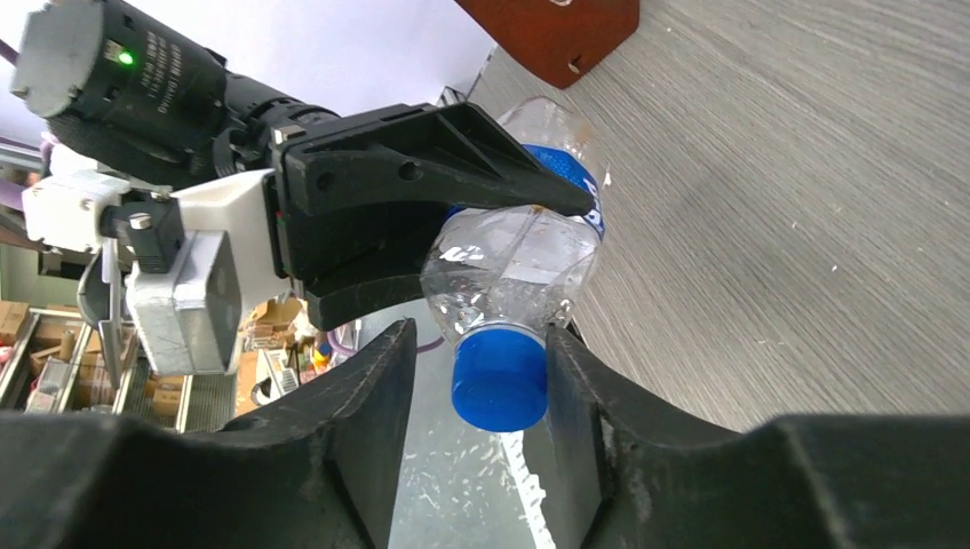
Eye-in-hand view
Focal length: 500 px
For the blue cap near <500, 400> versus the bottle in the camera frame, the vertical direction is down.
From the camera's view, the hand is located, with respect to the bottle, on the left.
